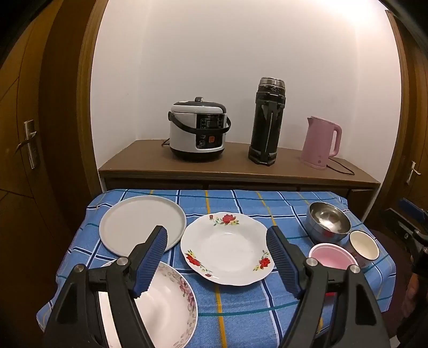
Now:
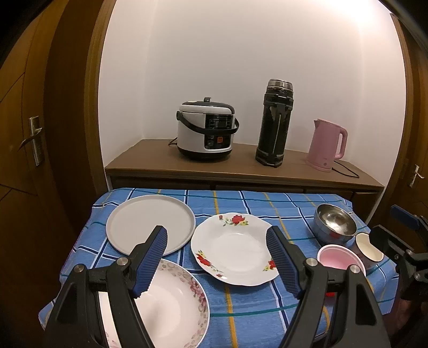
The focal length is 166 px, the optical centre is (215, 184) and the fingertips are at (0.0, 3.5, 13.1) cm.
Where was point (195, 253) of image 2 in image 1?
[184, 253]
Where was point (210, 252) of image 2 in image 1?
[200, 252]
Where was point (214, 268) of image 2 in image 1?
[203, 268]
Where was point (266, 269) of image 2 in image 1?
[257, 269]
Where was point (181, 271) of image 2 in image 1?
[171, 271]
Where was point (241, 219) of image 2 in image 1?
[232, 218]
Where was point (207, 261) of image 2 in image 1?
[197, 260]
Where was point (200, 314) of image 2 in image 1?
[189, 313]
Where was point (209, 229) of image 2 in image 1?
[199, 229]
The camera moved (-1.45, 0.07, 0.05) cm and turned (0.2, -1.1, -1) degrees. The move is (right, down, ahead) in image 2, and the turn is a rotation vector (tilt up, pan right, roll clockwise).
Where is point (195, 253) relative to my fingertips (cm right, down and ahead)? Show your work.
Match in image 1: (184, 253)
Lens distortion: small
Corrected for the turn = (184, 253) rotated by (-0.2, 1.1, 1) degrees = (186, 253)
Disparity in x = 186 − 195 = -9 px, too small to triangulate
Depth ≈ 24.7 cm
Right of the camera ≈ -3.2 cm
Down from the camera ≈ 11.1 cm
From the fingertips = (right, down, depth) − fingertips = (-3.2, 11.1, 24.7) − (0.0, 3.5, 13.1) = (-3.2, 7.6, 11.6) cm
Is that point where the fingertips would close? no
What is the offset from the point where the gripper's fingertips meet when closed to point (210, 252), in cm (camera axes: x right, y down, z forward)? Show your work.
Match in image 1: (200, 252)
Lens distortion: small
Corrected for the turn = (200, 252) rotated by (-0.2, 1.1, 1) degrees = (202, 252)
Disparity in x = 202 − 210 = -8 px, too small to triangulate
Depth ≈ 27.3 cm
Right of the camera ≈ -0.8 cm
Down from the camera ≈ 11.9 cm
From the fingertips = (right, down, depth) − fingertips = (-0.8, 11.9, 27.3) − (0.0, 3.5, 13.1) = (-0.8, 8.4, 14.2) cm
Is that point where the fingertips would close? no
